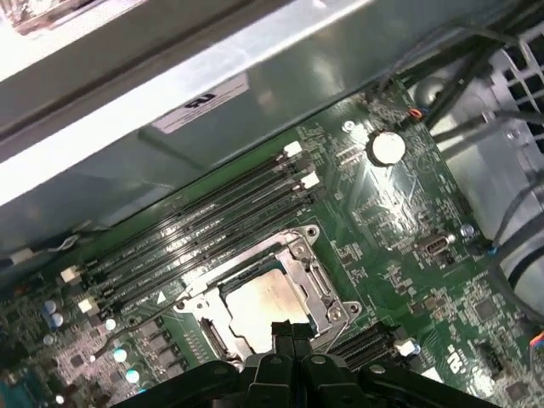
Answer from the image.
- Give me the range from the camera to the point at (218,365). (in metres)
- Roughly 0.107 m.
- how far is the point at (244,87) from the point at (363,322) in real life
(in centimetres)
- Close to 17.3 cm.
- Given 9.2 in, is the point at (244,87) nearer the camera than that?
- Yes
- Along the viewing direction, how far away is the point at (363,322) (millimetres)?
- 218 mm, roughly.
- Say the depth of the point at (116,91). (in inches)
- About 2.4 in.
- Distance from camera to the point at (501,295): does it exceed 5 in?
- Yes
